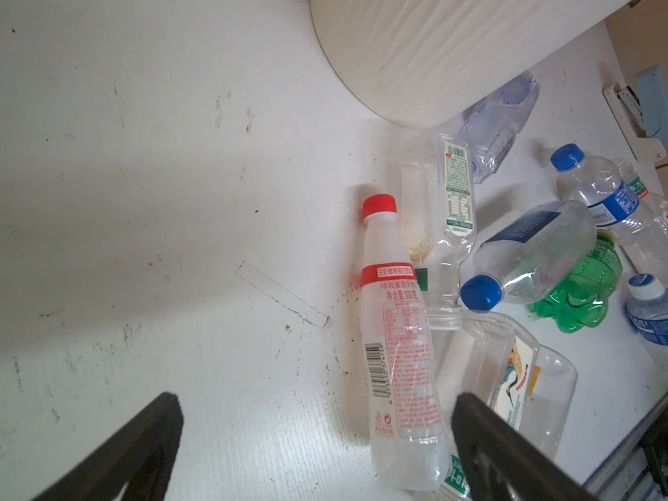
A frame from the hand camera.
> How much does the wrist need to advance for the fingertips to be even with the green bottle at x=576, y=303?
180 mm forward.
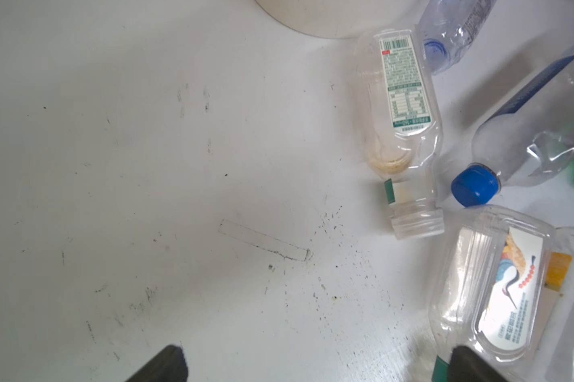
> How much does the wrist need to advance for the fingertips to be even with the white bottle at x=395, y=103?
155 mm forward.
